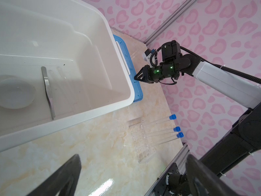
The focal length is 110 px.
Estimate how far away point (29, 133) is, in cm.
11.6
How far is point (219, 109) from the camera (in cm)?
60.2
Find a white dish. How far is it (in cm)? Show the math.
Location: (13, 91)
Edges: (8, 108), (18, 78)
Apparent size = √((18 - 8)² + (108 - 78)²) = 32 px
True size ≈ 6.3 cm
Depth = focal length × true size / apparent size = 110 × 6.3 / 32 = 21.7 cm
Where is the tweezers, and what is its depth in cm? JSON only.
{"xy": [48, 91], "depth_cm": 28.6}
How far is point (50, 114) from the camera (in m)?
0.28
